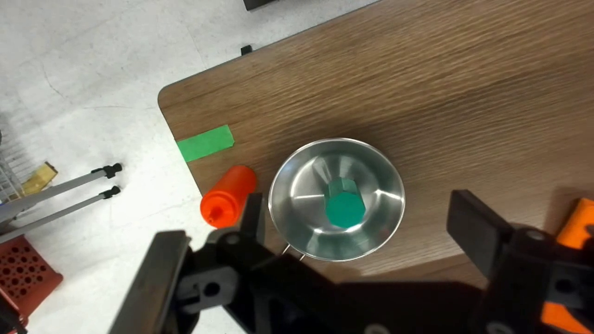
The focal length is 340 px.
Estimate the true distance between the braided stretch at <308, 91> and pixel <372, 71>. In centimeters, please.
Braided stretch not found
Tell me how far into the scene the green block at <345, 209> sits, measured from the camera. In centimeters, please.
32.8 centimetres
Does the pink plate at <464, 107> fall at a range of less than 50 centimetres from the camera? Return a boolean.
Not in this picture
